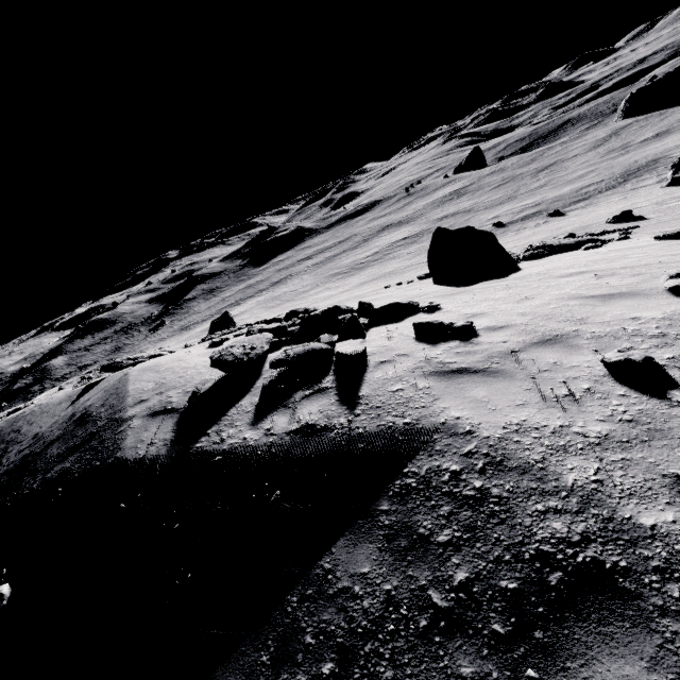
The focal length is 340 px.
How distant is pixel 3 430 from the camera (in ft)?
54.0

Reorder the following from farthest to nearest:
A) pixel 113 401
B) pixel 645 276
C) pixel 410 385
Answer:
pixel 113 401 → pixel 645 276 → pixel 410 385

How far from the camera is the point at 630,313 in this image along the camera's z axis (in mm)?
5965

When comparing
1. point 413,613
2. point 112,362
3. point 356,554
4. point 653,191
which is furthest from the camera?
point 653,191

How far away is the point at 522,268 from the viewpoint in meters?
12.6

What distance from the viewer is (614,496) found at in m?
2.88

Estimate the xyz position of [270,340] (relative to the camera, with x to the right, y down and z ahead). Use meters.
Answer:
(-1.73, 0.01, 8.45)

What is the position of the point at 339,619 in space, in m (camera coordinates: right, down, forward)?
(0.00, 2.49, 3.02)

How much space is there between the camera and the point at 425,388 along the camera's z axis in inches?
199

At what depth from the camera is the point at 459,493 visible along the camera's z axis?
3457 mm

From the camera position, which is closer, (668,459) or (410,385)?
(668,459)

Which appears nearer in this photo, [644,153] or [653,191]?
[653,191]

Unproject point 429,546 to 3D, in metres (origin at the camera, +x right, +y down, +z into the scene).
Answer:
(0.84, 1.93, 3.18)

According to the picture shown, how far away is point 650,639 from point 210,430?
5.53 meters

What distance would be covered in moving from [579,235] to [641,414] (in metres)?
23.2

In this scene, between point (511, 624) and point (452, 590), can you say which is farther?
point (452, 590)

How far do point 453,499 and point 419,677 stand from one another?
4.56 ft

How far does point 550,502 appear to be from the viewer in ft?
9.99

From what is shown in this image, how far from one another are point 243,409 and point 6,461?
10.5 metres

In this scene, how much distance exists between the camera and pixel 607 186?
119 feet

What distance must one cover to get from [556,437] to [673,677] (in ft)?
6.17

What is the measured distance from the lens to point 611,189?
34625 mm

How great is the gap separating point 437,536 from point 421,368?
261 cm
